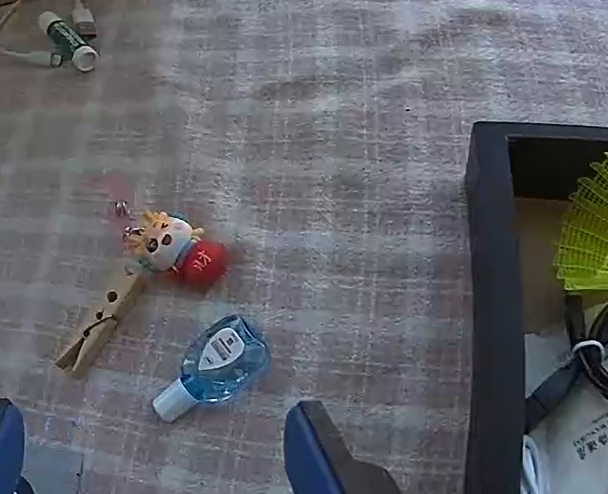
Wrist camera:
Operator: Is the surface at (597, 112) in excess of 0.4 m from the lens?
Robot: no
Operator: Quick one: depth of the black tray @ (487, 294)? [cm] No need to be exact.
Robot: around 21 cm
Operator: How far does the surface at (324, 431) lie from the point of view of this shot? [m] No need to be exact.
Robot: around 0.10 m
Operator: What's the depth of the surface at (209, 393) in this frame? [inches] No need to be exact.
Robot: around 9 in
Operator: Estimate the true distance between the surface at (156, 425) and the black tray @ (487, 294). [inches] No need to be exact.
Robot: around 6 in
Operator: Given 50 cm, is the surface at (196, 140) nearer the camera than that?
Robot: yes
